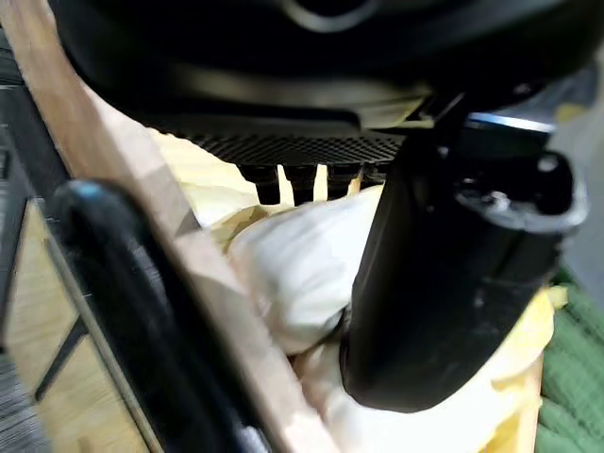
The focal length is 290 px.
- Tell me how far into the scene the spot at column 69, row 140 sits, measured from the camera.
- I'd say 12.0 centimetres.
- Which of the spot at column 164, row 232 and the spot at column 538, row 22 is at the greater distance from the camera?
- I'd go with the spot at column 164, row 232.
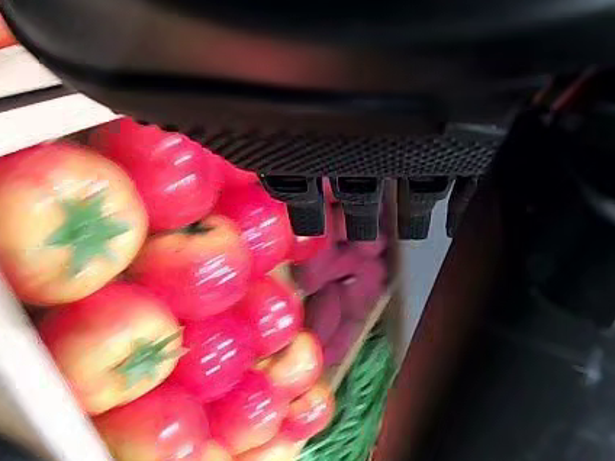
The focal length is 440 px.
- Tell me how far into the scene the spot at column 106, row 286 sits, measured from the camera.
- I'd say 25.6 centimetres.
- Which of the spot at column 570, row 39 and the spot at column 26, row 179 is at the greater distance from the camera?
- I'd go with the spot at column 26, row 179.
